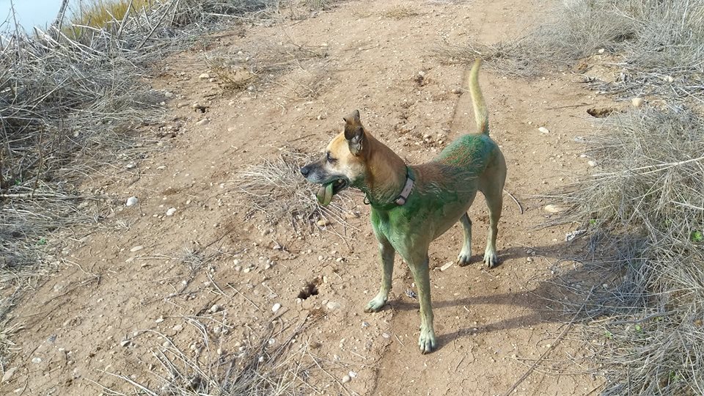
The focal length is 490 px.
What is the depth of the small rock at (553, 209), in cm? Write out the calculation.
Opposite edges: (543, 207), (563, 210)
Actual size ≈ 18.0 cm
Apparent size = √((563 - 543)² + (210 - 207)²) = 20 px
Depth = focal length × actual size / apparent size = 490 × 18.0 / 20 = 441.0 cm
